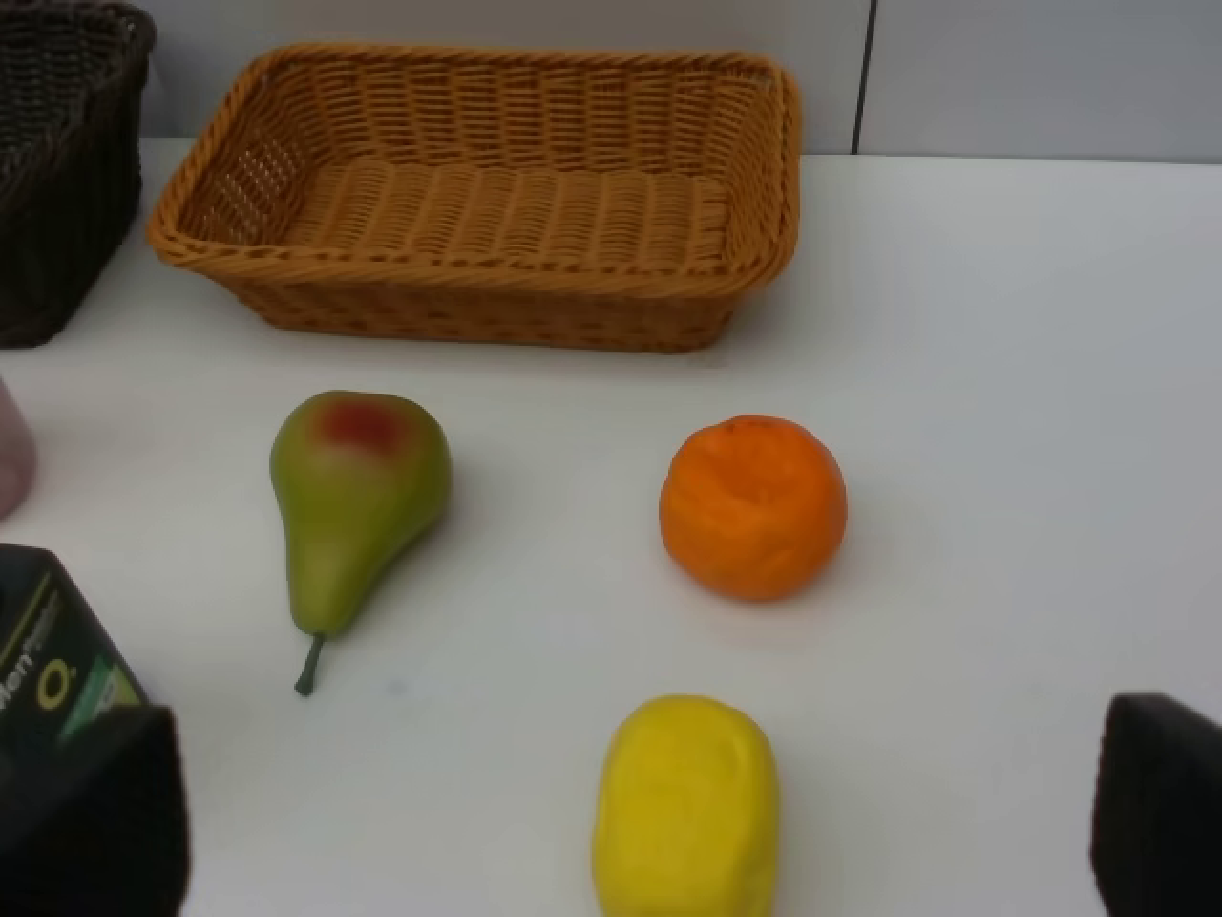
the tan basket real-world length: 29.1 centimetres
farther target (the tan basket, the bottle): the tan basket
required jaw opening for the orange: 7.1 centimetres
